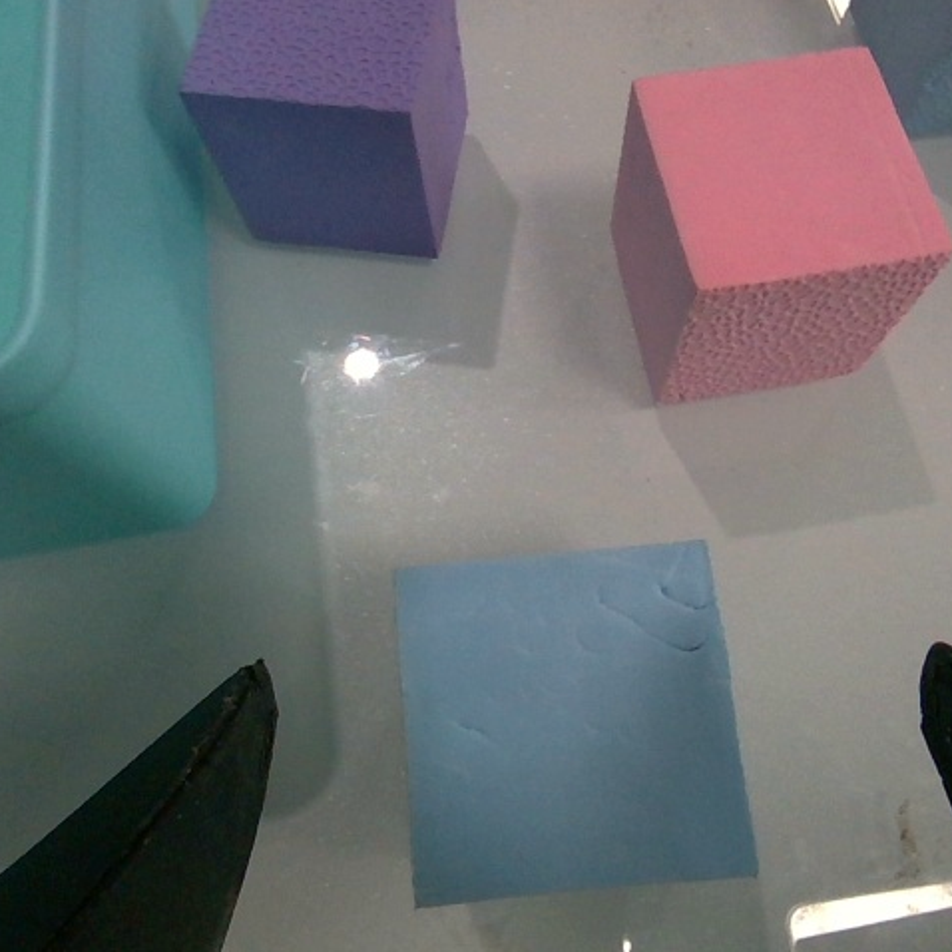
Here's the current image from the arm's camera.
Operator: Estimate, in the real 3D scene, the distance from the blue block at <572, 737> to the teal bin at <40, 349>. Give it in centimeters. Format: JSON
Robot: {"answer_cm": 11.1}
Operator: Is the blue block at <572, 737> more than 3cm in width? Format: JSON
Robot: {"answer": true}
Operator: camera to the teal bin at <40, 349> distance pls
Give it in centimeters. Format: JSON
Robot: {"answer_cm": 12.8}
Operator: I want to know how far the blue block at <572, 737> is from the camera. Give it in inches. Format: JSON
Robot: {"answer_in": 5.6}
